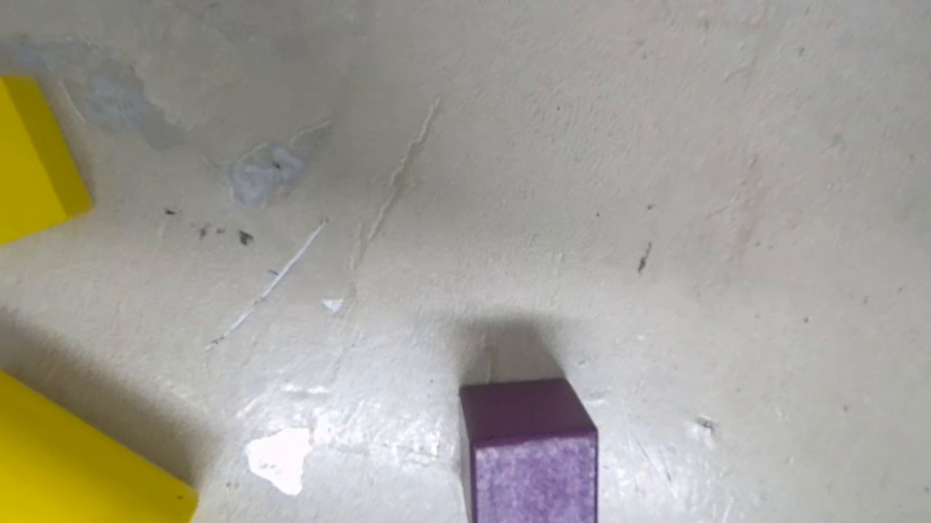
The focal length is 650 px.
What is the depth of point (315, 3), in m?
0.150
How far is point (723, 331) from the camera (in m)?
0.178
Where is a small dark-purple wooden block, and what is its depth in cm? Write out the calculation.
Location: (529, 422)
Edge pixels: (470, 473), (597, 463)
Apparent size = √((597 − 470)² + (473 − 463)²) = 127 px
Actual size ≈ 2.9 cm
Depth = focal length × actual size / apparent size = 650 × 2.9 / 127 = 14.8 cm
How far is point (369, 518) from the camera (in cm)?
17.7
